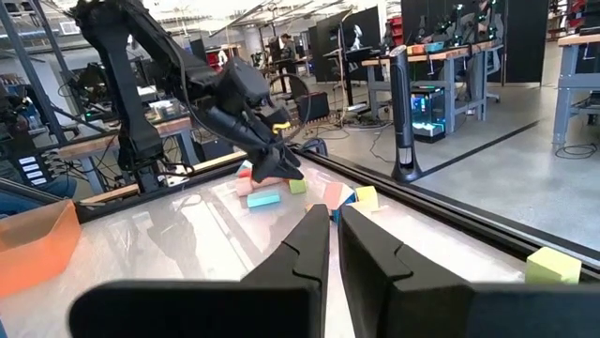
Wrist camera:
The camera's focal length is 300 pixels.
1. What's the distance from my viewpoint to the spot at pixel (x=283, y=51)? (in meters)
about 4.82 meters
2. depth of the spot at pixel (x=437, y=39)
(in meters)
about 3.29 meters
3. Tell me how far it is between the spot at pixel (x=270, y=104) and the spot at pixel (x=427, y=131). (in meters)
about 3.28 meters
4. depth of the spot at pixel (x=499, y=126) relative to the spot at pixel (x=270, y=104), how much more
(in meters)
about 2.86 meters
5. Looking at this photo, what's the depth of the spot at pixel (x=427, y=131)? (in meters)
about 3.42 meters
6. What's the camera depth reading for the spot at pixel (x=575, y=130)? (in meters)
about 2.90 meters
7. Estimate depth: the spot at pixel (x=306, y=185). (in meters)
about 0.62 meters
